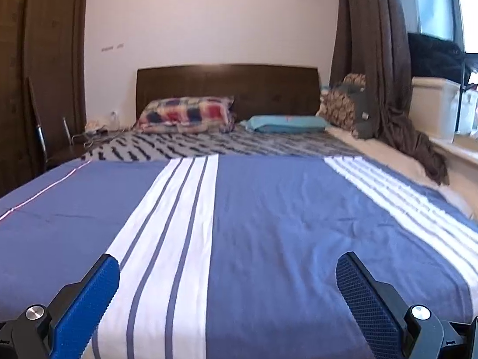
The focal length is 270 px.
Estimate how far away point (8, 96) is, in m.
1.235
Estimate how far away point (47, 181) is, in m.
0.835
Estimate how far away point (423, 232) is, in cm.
48.7
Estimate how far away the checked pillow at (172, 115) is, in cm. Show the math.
True size ≈ 64.9 cm
Edge pixels: (139, 115), (233, 115)
Size in pixels = 233 - 139 = 94 px
Distance = focal length × true size / size in pixels = 270 × 64.9 / 94 = 186.4 cm
